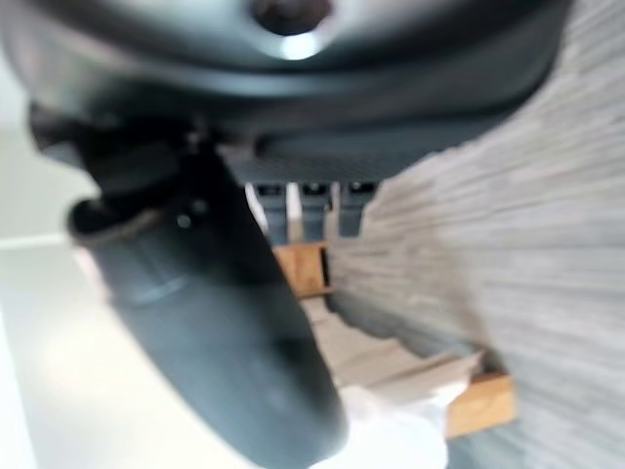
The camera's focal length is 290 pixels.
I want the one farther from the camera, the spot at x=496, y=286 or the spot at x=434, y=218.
It would be the spot at x=434, y=218.
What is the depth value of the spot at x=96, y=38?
The depth is 4.3 cm.
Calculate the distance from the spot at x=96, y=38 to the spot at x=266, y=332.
Straight line: 5.8 cm.
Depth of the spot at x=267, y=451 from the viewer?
Maybe 7.3 cm.
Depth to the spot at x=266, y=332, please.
Estimated at 6.4 cm.
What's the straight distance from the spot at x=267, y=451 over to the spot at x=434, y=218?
Straight line: 108.9 cm.
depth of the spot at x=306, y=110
Depth: 5.8 cm.
